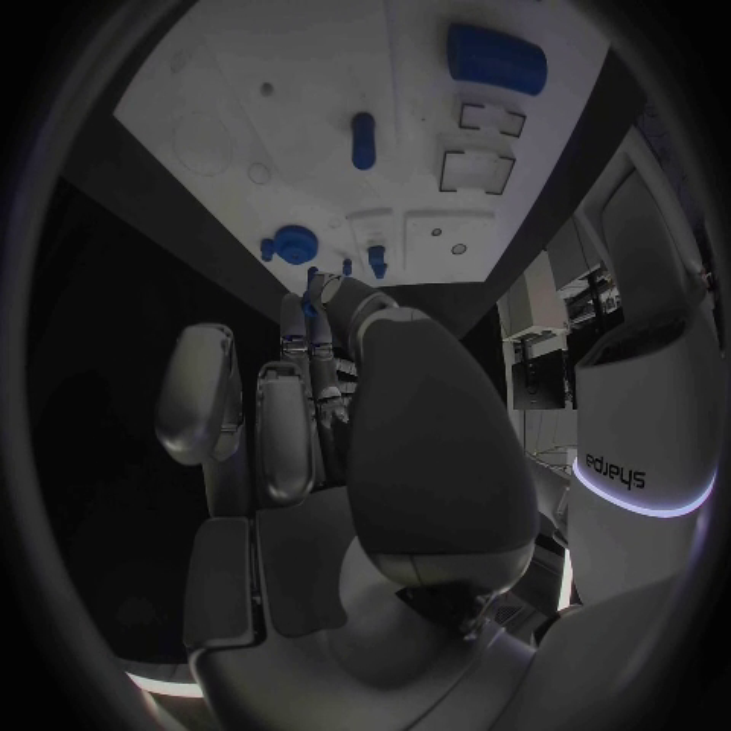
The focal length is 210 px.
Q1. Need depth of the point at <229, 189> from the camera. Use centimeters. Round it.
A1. 16

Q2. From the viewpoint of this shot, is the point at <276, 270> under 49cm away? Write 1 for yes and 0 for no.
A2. 1

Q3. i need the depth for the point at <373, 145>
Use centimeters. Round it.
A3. 11

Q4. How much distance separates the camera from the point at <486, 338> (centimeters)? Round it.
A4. 124

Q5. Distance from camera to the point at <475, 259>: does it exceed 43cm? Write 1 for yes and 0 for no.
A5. 0

